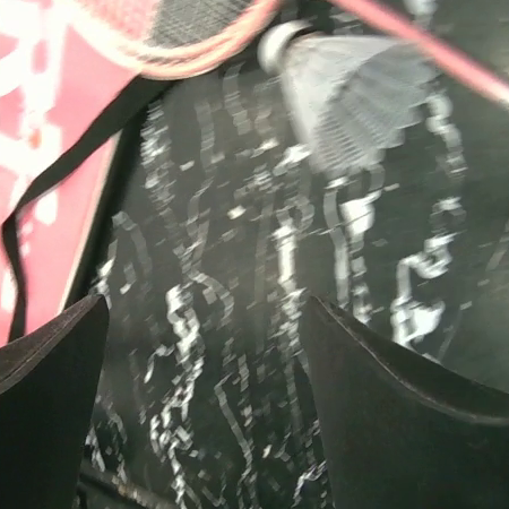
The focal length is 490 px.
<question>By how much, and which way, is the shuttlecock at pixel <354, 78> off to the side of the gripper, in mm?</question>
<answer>62 to the right</answer>
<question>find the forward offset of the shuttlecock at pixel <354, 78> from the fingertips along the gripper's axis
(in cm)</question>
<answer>10.5</answer>
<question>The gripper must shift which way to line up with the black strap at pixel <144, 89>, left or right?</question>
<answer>left</answer>
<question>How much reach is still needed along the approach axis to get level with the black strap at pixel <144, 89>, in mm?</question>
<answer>204</answer>
